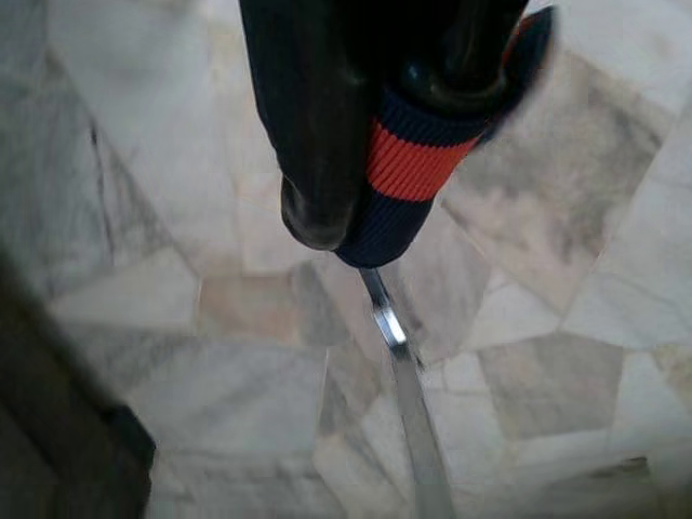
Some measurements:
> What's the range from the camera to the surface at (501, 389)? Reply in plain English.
Relative to the camera, the surface at (501, 389) sits at a depth of 33.3in.
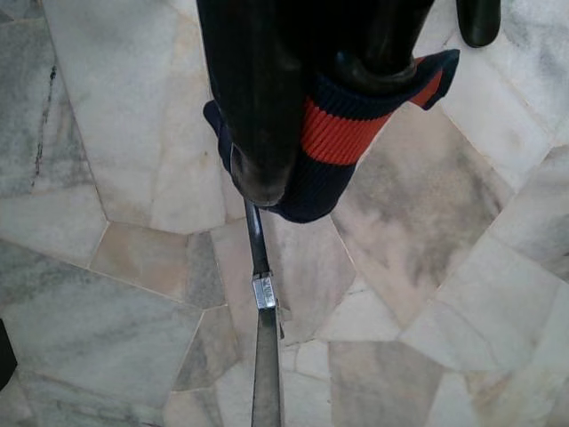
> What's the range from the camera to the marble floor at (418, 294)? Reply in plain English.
Relative to the camera, the marble floor at (418, 294) sits at a depth of 29.6in.
